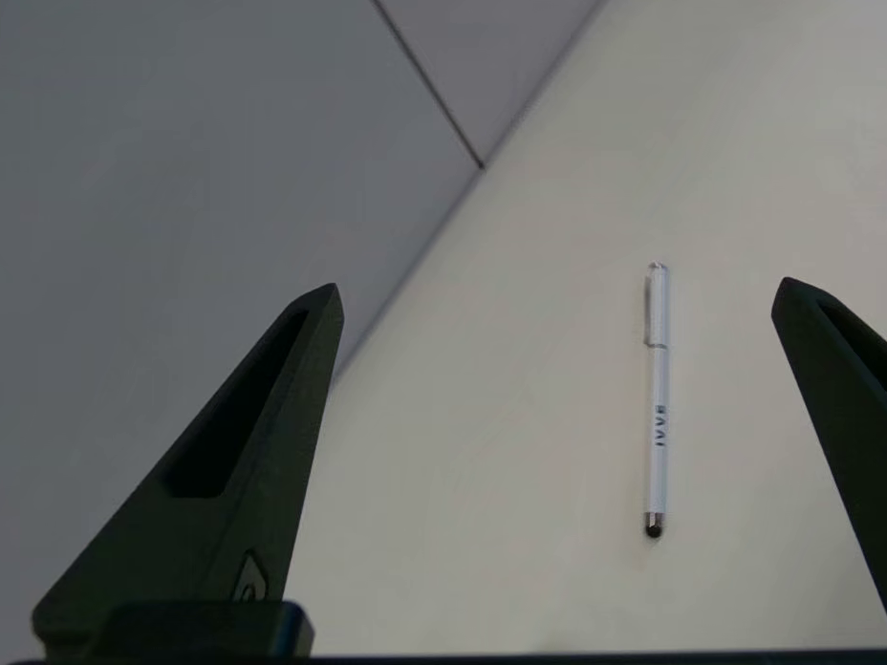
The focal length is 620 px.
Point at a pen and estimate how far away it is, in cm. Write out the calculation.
Position in the image: (659, 397)
Edges: (657, 262), (657, 538)
Size in pixels = 538 - 262 = 276 px
Physical size ≈ 14.8 cm
Distance = focal length * physical size / size in pixels = 620 * 14.8 / 276 = 33.2 cm
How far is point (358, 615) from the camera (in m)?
0.33
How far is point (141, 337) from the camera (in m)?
0.29
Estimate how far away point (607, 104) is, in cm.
41.1
